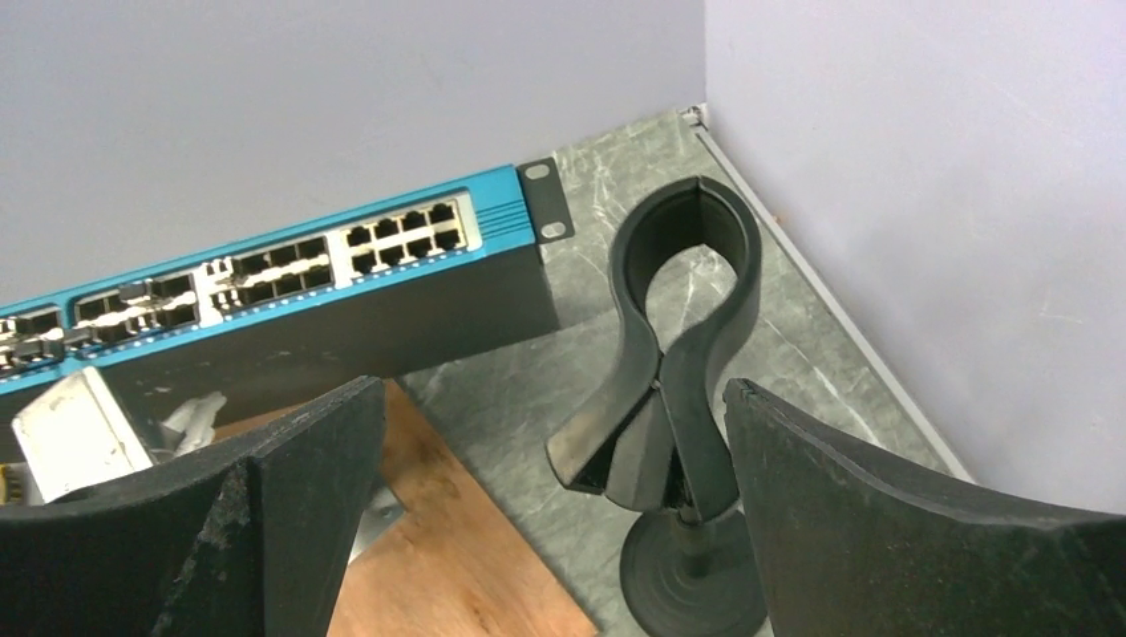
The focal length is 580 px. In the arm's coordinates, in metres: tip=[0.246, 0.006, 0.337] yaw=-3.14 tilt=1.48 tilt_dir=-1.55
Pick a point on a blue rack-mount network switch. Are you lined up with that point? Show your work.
Blue rack-mount network switch: pixel (396, 285)
Where the gripper would land if it went straight down: (651, 598)
Error right in the image: about -0.097 m
Error up in the image: about 0.103 m
Image right, in the arm's axes = (cos(yaw), sin(yaw)) = (cos(-3.14), sin(-3.14)) = (-1.000, -0.002)
Image up, in the arm's axes = (-sin(yaw), cos(yaw)) = (0.002, -1.000)
Move = error right * image right + error up * image up = -0.097 * (-1.000, -0.002) + 0.103 * (0.002, -1.000) = (0.097, -0.103) m
Goal = tip + move = (0.246, 0.006) + (0.097, -0.103) = (0.343, -0.097) m
Distance to move = sqrt(0.097^2 + (-0.103)^2) = 0.141 m
Lined up (within 0.02 m)? 0.141 >= 0.02, so no
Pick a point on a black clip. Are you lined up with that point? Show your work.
Black clip: pixel (639, 451)
Where the gripper would land if it went straight down: (651, 598)
Error right in the image: about 0.020 m (measured parallel to the ground, though from here the point appears left of the landing spot)
Error up in the image: about -0.011 m (measured parallel to the ground, though from here the point appears above the landing spot)
Image right, in the arm's axes = (cos(yaw), sin(yaw)) = (cos(-3.14), sin(-3.14)) = (-1.000, -0.002)
Image up, in the arm's axes = (-sin(yaw), cos(yaw)) = (0.002, -1.000)
Move = error right * image right + error up * image up = 0.020 * (-1.000, -0.002) + (-0.011) * (0.002, -1.000) = (-0.020, 0.011) m
Goal = tip + move = (0.246, 0.006) + (-0.020, 0.011) = (0.226, 0.017) m
Distance to move = sqrt((-0.020)^2 + 0.011^2) = 0.023 m
Lined up (within 0.02 m)? 0.023 >= 0.02, so no
